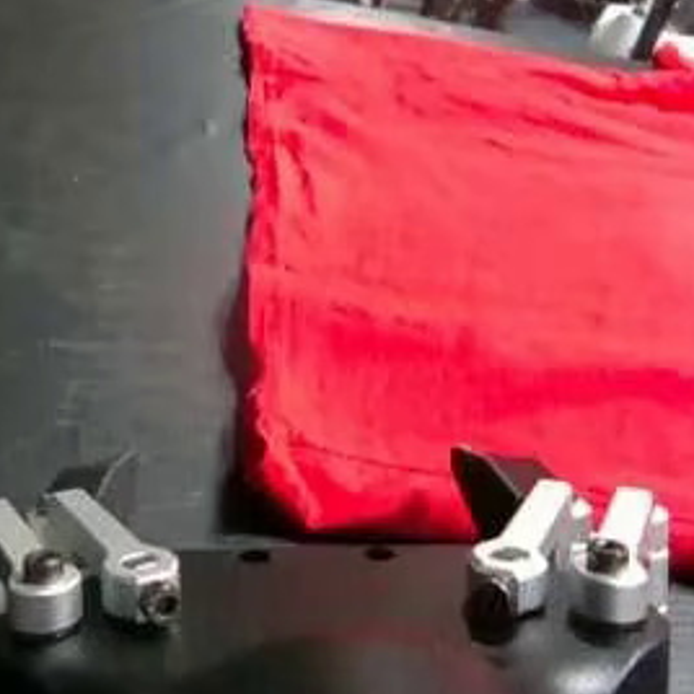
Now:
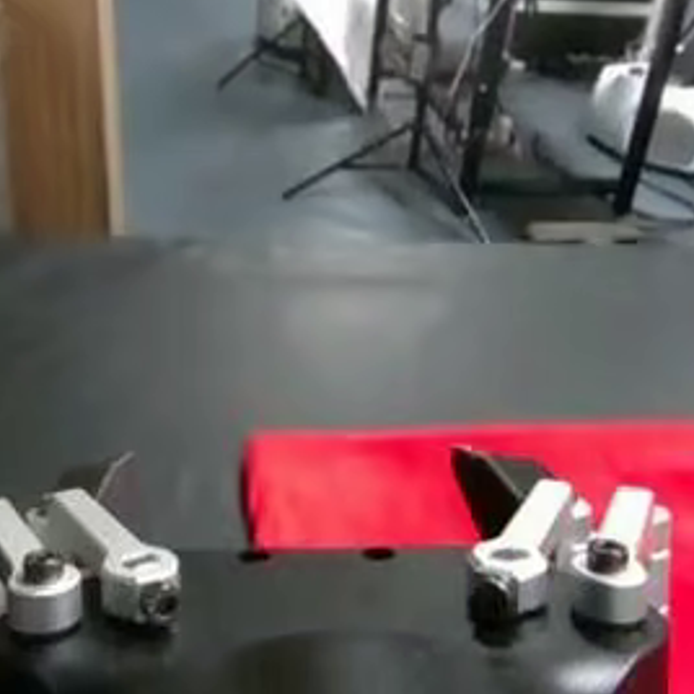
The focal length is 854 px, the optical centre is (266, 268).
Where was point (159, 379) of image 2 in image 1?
[195, 61]
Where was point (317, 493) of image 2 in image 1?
[333, 148]
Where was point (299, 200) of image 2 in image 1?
hidden
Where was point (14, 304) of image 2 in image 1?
out of view
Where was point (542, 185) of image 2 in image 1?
hidden
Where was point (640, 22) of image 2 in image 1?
out of view
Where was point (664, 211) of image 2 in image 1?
hidden
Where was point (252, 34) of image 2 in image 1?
out of view
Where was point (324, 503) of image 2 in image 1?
[340, 155]
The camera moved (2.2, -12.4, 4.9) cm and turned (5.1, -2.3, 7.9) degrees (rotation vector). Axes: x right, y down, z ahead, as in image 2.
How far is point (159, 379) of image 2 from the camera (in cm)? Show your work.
In image 1: (195, 61)
Lens distortion: small
Corrected for the turn = (195, 61) rotated by (-5.1, 2.3, -7.9) degrees = (208, 149)
Disparity in y = 149 - 379 = -230 px
Pixels from centre = 149 - 268 = -119 px
Depth = (focal length × move down - pixels from centre × move ahead) / disparity = (854 × (-12.4) - (-119) × 4.9) / (-230) = (-10589.6 - (-583.1)) / (-230) = -10006.5 / (-230) = 43.5 cm
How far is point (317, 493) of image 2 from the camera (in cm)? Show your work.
In image 1: (333, 148)
Lens distortion: small
Corrected for the turn = (333, 148) rotated by (-5.1, 2.3, -7.9) degrees = (355, 214)
Disparity in y = 214 - 493 = -279 px
Pixels from centre = 214 - 268 = -54 px
Depth = (focal length × move down - pixels from centre × move ahead) / disparity = (854 × (-12.4) - (-54) × 4.9) / (-279) = (-10589.6 - (-264.6)) / (-279) = -10325 / (-279) = 37.0 cm
